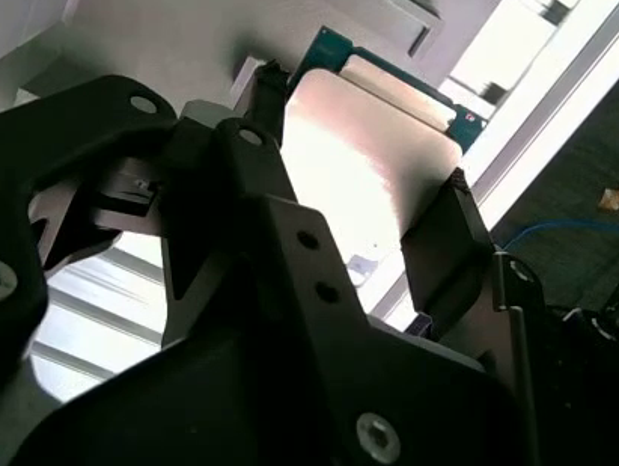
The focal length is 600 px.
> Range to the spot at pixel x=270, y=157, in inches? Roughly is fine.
About 4 in
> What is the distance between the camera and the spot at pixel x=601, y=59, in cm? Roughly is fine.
About 24 cm
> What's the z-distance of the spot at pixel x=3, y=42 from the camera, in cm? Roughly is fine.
About 17 cm
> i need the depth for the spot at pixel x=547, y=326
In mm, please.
About 103 mm
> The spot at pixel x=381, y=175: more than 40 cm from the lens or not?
No
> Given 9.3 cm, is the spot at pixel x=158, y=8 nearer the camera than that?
No
